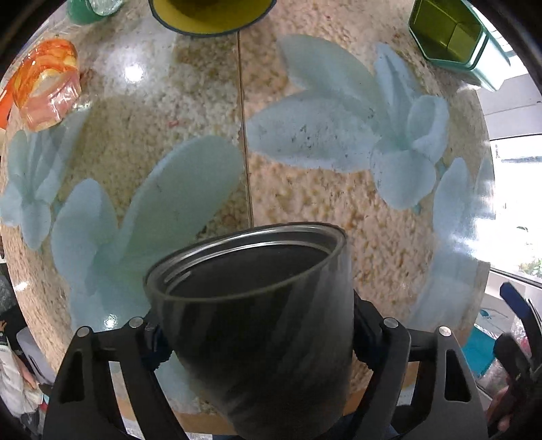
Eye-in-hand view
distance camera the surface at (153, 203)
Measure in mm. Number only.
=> 109
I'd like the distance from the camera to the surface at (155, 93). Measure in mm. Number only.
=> 100
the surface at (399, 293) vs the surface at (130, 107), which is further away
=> surface at (399, 293)
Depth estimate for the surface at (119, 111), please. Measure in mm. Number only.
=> 98
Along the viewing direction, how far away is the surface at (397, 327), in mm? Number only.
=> 66
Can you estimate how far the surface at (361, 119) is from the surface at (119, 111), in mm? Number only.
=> 164
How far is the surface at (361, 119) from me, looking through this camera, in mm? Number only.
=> 116
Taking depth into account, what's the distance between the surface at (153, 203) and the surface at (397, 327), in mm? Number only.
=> 140
